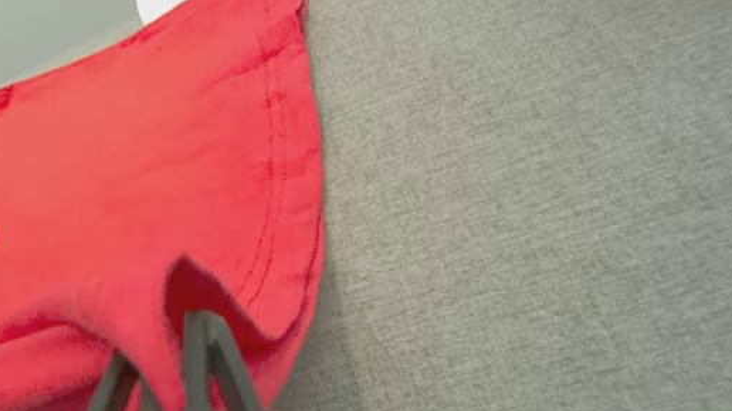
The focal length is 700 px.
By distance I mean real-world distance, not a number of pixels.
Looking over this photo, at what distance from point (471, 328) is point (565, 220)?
0.038 meters

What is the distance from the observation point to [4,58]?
2.299 feet

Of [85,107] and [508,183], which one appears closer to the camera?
[508,183]

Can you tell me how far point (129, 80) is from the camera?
1.033ft

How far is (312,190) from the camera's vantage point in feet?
0.722

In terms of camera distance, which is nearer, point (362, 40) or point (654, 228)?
point (654, 228)

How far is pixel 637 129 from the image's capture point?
21.5cm

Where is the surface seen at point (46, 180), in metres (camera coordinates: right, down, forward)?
(-0.126, -0.012, 0.264)

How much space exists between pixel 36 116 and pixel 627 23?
0.239 m

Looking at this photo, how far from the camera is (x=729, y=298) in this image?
17.5 centimetres

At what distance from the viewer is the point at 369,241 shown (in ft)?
0.686

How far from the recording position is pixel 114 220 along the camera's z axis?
22.8 centimetres

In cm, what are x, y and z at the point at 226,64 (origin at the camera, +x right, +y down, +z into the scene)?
(-5.6, -5.8, 29.0)

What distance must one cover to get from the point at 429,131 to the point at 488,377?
89mm

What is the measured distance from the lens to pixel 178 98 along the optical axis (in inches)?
11.29

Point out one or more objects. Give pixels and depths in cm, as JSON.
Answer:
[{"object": "garment", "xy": [39, 238], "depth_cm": 22.9}]

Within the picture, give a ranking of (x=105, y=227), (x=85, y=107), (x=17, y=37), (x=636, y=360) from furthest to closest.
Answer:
(x=17, y=37), (x=85, y=107), (x=105, y=227), (x=636, y=360)

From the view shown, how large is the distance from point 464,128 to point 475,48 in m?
0.040
